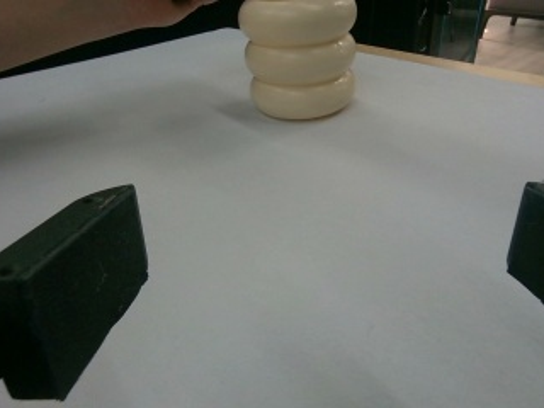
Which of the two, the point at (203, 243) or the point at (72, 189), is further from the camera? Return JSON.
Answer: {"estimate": "point at (72, 189)"}
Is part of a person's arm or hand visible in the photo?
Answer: Yes, at the top left
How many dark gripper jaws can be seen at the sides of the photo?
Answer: Two
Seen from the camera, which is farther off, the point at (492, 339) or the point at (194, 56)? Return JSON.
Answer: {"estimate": "point at (194, 56)"}
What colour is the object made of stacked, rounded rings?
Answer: It is a cream colour.
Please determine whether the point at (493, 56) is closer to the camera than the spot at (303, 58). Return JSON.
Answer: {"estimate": false}
